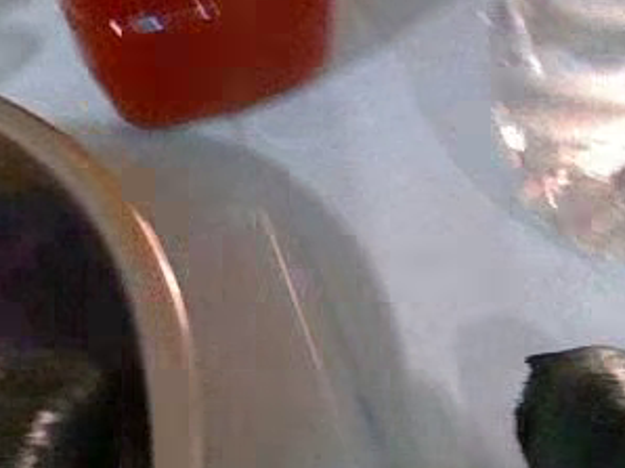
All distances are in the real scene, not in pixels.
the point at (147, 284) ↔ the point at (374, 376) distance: 36 millimeters
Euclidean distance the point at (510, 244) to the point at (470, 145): 24 millimeters
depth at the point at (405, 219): 143 millimeters
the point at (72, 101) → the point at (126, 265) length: 86 millimeters
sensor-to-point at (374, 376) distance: 120 millimeters
